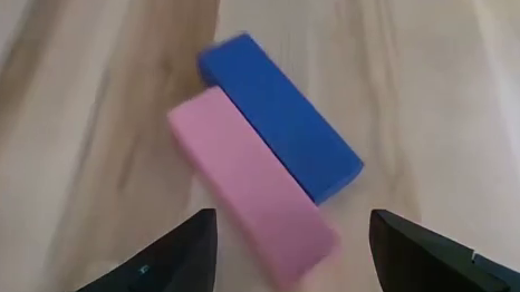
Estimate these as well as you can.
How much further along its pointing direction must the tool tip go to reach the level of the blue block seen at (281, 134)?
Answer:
About 0.032m.
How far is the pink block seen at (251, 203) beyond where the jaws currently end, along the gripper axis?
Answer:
About 0.012m.
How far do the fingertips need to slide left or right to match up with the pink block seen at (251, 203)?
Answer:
0.017m left.
